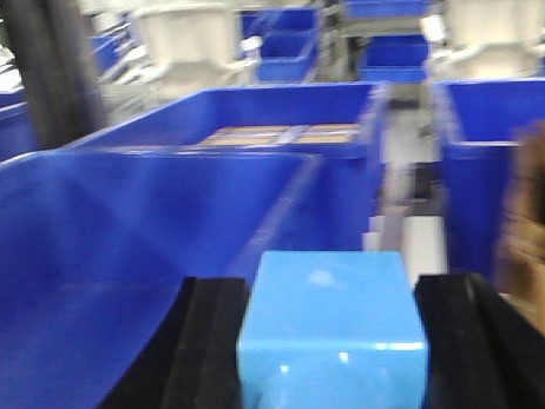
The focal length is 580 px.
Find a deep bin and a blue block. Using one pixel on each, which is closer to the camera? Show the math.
Deep bin: pixel (479, 114), depth ≈ 96.0 cm
Blue block: pixel (333, 349), depth ≈ 9.3 cm
Comparison: 9.3 < 96.0
Closer: blue block
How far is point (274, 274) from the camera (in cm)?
11.1
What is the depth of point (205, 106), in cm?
108.3
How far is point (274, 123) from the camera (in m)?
1.093
